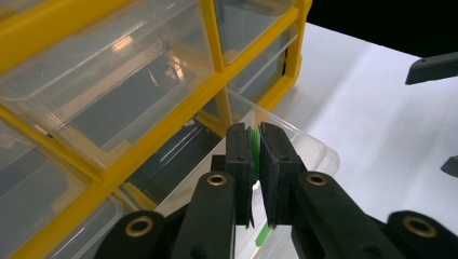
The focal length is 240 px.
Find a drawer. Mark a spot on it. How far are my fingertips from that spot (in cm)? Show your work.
Where the fingertips would meet: at (249, 145), depth: about 11.4 cm
Drawer: at (99, 87), depth: about 12.3 cm
Forward = object depth - fingertip depth = 12.3 - 11.4 = 0.9 cm
Right of the fingertips: about -7.8 cm
Down from the fingertips: about -2.9 cm
Distance = sqrt(forward^2 + right^2 + down^2) = sqrt(0.9^2 + (-7.8)^2 + (-2.9)^2) = 8.4 cm
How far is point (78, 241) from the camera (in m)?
0.149
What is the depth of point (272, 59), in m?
0.239
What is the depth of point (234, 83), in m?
0.213
